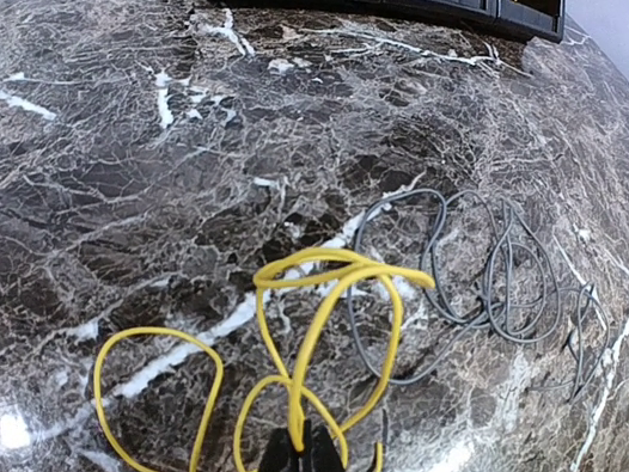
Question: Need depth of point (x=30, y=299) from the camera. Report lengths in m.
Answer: 0.121

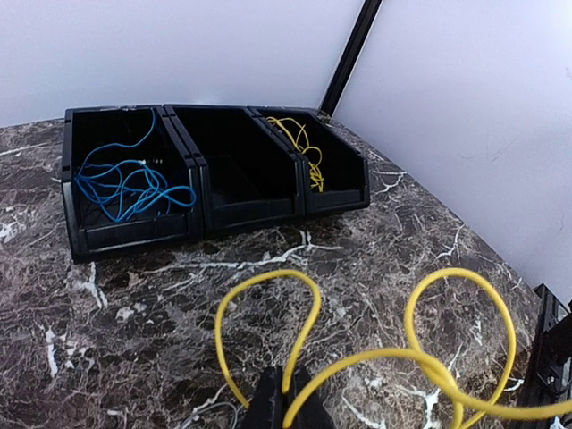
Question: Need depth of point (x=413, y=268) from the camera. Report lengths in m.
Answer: 0.385

